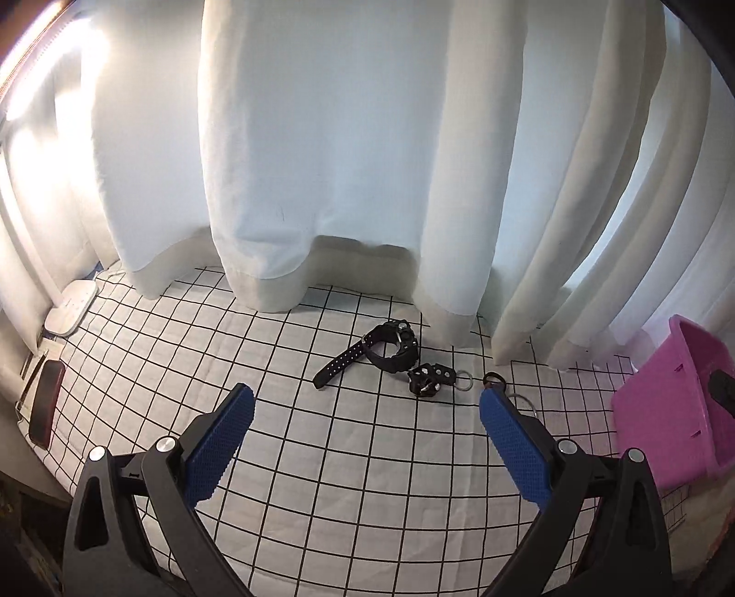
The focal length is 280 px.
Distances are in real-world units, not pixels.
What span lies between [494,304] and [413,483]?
10.64 inches

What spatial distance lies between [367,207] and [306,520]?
366mm

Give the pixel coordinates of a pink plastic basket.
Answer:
[662, 413]

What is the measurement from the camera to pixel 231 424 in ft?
0.28

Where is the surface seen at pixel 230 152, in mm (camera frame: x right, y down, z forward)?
(-130, -147, 218)

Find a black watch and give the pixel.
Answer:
[384,352]

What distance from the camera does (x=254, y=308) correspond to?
385 millimetres

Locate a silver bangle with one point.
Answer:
[526,404]

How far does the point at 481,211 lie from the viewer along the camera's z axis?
220 millimetres

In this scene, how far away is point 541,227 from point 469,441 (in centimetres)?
24.8

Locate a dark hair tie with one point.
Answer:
(493, 376)

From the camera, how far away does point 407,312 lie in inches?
16.24

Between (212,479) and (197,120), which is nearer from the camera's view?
(212,479)

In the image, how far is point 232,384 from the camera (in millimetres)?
309

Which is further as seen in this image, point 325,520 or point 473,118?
point 325,520

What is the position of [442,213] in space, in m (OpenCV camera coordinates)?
(0.072, -0.091, 0.258)

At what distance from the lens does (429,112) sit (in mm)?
243

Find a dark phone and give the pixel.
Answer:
[46,409]

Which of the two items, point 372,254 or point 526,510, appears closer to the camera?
point 526,510

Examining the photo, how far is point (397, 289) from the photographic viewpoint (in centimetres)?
42.1

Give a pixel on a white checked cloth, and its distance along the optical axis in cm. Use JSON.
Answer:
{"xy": [349, 464], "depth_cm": 26.5}

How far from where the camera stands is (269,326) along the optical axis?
0.37 meters

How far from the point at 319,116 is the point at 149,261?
331 millimetres
